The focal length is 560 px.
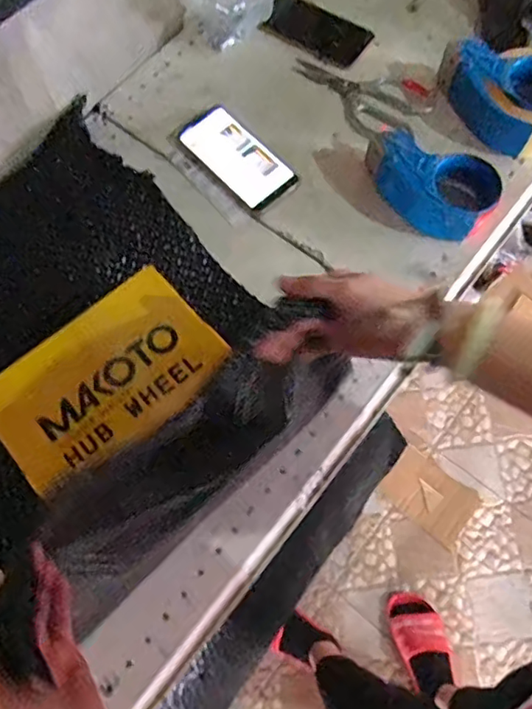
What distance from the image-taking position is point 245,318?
634 mm

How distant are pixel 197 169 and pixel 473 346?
456 millimetres

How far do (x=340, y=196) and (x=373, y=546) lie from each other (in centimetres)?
88.2

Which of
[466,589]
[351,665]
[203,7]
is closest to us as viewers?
[203,7]

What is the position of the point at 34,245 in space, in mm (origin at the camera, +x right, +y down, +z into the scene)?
(-276, -129, 667)

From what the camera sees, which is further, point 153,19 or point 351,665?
point 351,665

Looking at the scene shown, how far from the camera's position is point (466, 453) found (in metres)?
1.360

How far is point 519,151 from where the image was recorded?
693 mm

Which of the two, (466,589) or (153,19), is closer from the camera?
(153,19)

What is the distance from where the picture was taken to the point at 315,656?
3.617ft

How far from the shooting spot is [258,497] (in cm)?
56.9

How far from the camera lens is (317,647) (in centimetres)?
111.5

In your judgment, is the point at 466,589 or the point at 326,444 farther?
the point at 466,589

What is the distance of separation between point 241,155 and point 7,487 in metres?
0.474

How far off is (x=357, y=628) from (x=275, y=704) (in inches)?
9.10

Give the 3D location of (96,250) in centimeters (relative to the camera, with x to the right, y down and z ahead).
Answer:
(-19.9, -12.2, 65.5)

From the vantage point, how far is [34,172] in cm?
67.3

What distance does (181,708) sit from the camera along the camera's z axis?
72.4 cm

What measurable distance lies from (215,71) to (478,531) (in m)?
1.114

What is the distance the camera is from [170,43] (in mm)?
799

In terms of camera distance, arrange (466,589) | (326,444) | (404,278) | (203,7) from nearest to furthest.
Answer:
1. (326,444)
2. (404,278)
3. (203,7)
4. (466,589)

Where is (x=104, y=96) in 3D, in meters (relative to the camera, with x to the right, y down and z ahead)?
(-0.220, -0.352, 0.763)

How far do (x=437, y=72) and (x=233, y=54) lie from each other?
279 mm
